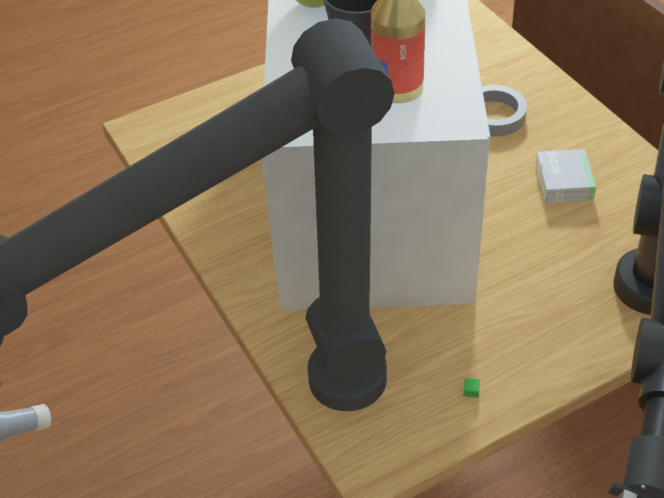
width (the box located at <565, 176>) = 0.08m
